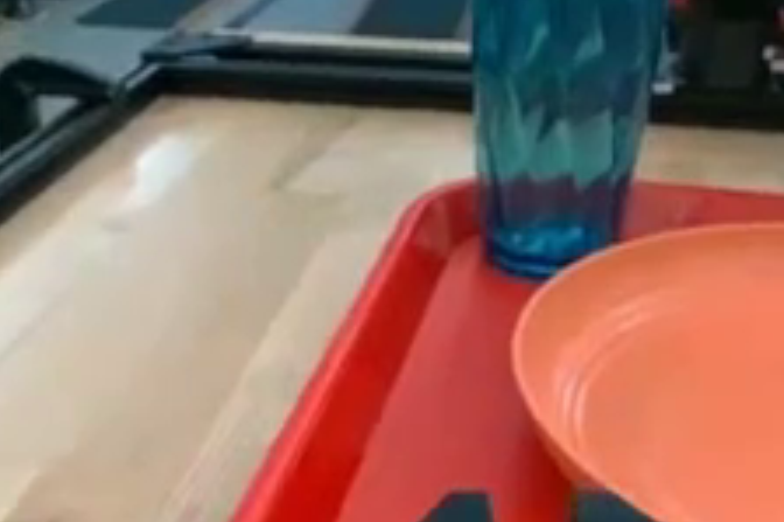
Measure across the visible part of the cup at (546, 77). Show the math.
True size ≈ 7.3 cm
Edges: (474, 77), (652, 77)
Size in the image = 652 - 474 = 178 px
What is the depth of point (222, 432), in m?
0.402
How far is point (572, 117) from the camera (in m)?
0.465
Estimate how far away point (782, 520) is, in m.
0.352
